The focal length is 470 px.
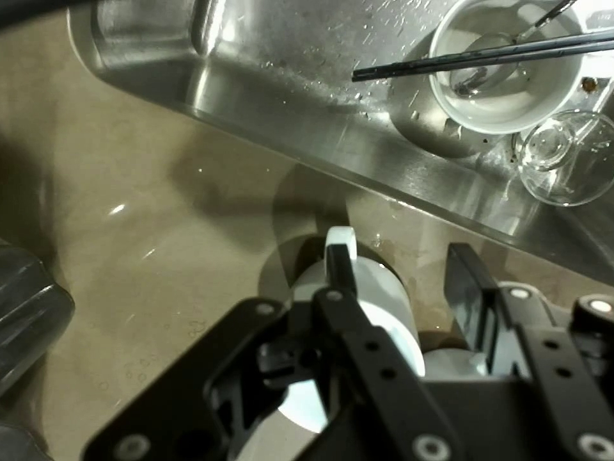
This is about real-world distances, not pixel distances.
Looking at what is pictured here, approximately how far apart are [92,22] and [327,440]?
0.300 m

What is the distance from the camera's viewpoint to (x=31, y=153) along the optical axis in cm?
31.0

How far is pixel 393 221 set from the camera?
0.938 ft

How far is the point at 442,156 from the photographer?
0.442 m

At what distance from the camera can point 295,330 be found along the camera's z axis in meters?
0.121

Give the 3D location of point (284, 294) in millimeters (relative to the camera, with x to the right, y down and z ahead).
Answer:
(-15, 43, 317)

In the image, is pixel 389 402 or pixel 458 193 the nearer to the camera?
pixel 389 402

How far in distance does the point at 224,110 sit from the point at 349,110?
0.118 m

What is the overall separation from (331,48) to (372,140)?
0.299ft

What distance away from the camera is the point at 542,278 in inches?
11.11

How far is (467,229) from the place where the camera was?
28.1 cm

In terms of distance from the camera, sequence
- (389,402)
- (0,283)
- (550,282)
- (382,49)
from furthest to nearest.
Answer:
(382,49) > (0,283) > (550,282) > (389,402)

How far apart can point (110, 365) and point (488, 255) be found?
29.1cm

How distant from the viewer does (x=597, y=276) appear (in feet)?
0.927

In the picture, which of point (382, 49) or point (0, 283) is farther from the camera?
point (382, 49)

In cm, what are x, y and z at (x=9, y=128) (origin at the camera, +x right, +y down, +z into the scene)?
(-19.0, -6.5, 30.6)

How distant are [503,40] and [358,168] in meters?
0.159

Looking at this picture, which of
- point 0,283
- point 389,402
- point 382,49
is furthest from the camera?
point 382,49

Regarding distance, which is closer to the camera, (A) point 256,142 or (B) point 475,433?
(B) point 475,433

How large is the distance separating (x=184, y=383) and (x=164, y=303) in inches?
10.12

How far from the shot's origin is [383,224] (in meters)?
0.288

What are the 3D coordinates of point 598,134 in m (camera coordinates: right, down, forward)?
(0.237, -0.078, 0.377)

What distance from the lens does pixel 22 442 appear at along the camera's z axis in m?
0.411
